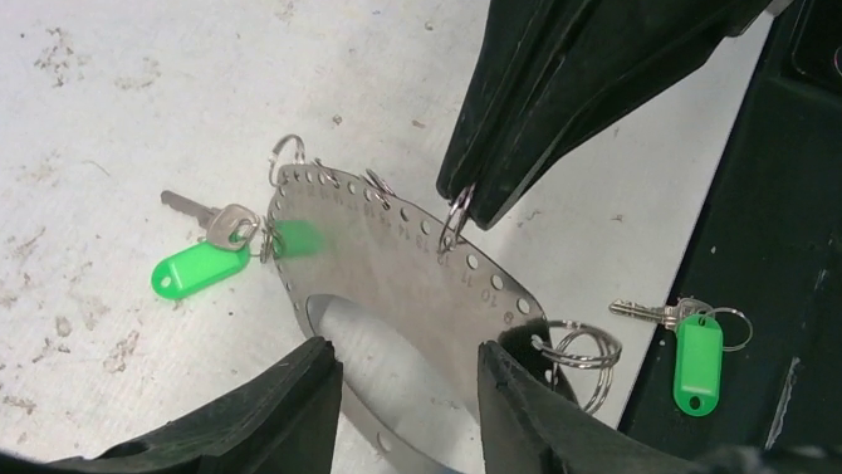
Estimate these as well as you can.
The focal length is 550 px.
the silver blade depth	10.9 inches
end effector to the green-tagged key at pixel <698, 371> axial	2.1 inches
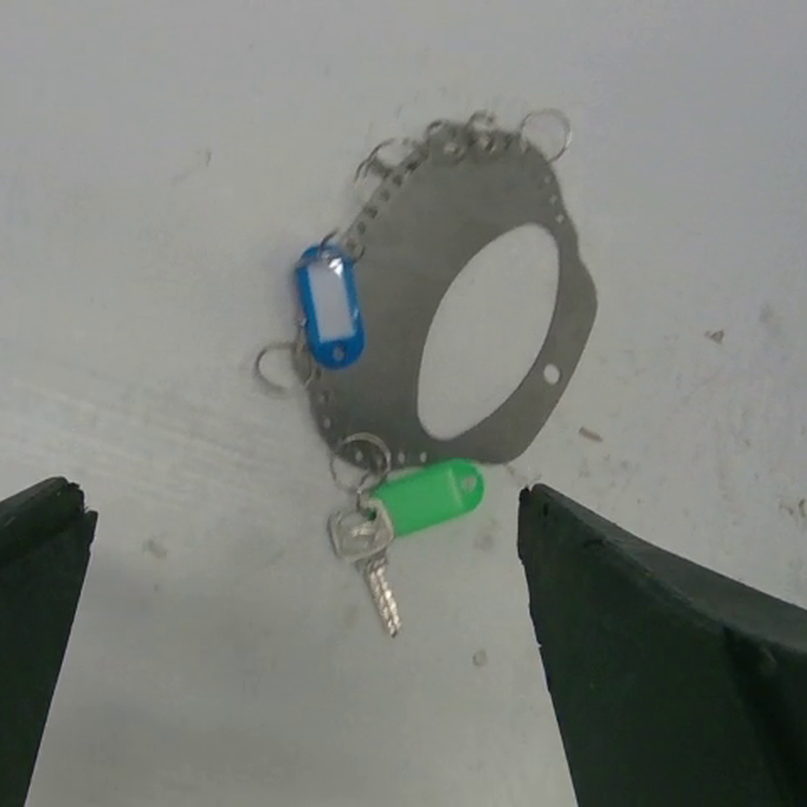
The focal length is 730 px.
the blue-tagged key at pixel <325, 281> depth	11.4 inches
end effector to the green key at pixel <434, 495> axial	3.0 inches
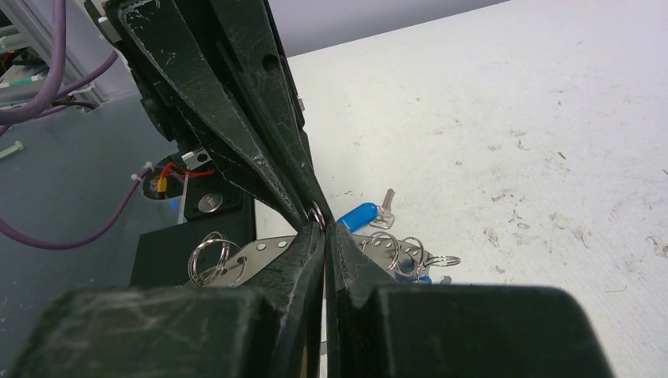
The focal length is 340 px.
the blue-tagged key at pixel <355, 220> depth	14.1 inches
